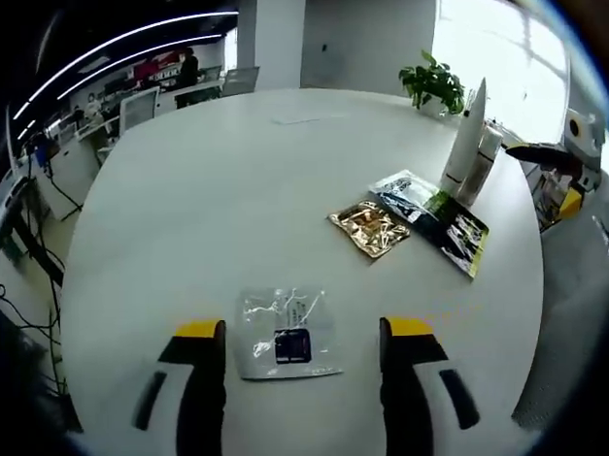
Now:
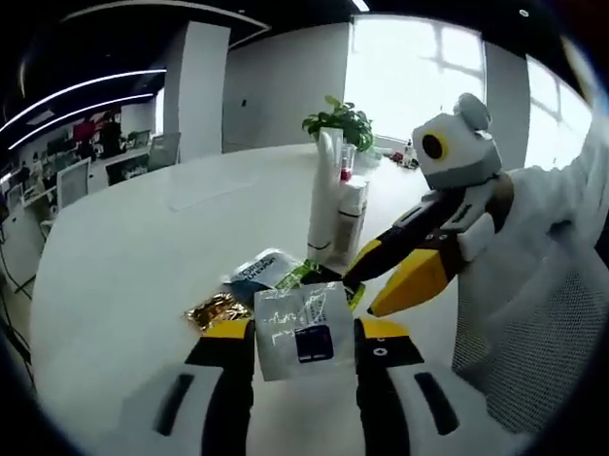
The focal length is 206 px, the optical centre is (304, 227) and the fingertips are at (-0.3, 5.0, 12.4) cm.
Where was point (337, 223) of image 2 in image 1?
[476, 163]
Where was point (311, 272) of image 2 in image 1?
[447, 201]
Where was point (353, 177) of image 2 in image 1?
[487, 126]
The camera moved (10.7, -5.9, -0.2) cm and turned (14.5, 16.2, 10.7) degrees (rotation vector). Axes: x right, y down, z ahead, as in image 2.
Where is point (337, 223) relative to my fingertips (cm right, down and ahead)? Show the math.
Same point in image 1: (476, 163)
Lens distortion: too large to triangulate
Depth by eye: about 27.1 cm
Right of the camera = (x - centre x) * depth / focal length = (337 - 304) * 27.1 / 206 = 4.3 cm
Down from the camera = (y - centre y) * depth / focal length = (223 - 227) * 27.1 / 206 = -0.5 cm
From the fingertips = (right, down, depth) - fingertips = (4.3, -0.5, 27.1) - (-0.3, 5.0, 12.4) = (4.6, -5.5, 14.7) cm
If I closed now, would that point be between the fingertips? no
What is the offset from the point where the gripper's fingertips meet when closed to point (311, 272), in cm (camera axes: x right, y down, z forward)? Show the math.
Same point in image 1: (447, 201)
Lens distortion: too large to triangulate
Depth by eye: about 27.4 cm
Right of the camera = (x - centre x) * depth / focal length = (311 - 304) * 27.4 / 206 = 0.9 cm
Down from the camera = (y - centre y) * depth / focal length = (272 - 227) * 27.4 / 206 = 6.0 cm
From the fingertips = (right, down, depth) - fingertips = (0.9, 6.0, 27.4) - (-0.3, 5.0, 12.4) = (1.2, 1.0, 15.0) cm
If I closed now, would that point be between the fingertips? no
